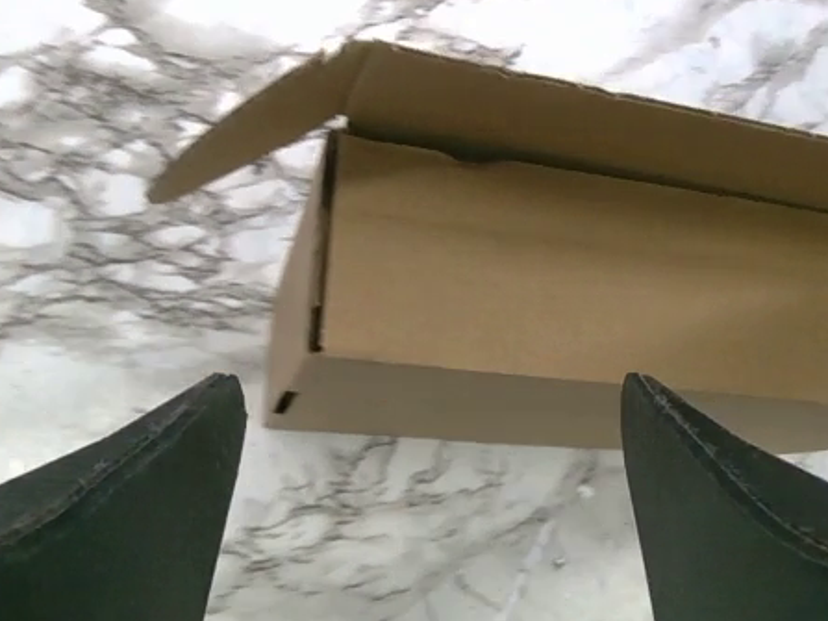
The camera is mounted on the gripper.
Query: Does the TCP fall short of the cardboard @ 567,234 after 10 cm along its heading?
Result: no
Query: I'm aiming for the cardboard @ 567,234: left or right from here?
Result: right
